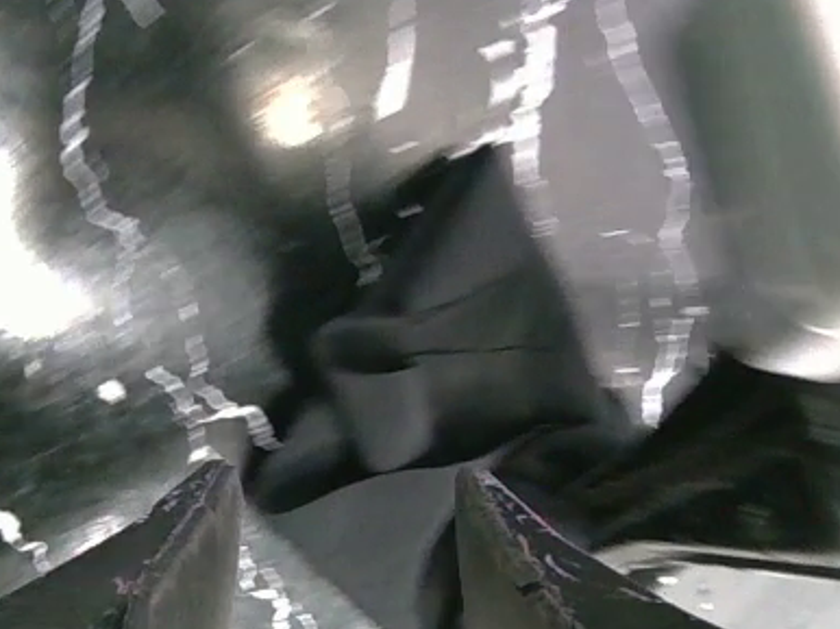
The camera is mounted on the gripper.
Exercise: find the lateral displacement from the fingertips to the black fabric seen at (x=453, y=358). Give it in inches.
right 0.9
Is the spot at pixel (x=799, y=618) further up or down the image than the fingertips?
down
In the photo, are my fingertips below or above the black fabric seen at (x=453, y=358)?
below
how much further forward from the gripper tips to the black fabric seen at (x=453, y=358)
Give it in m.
0.049
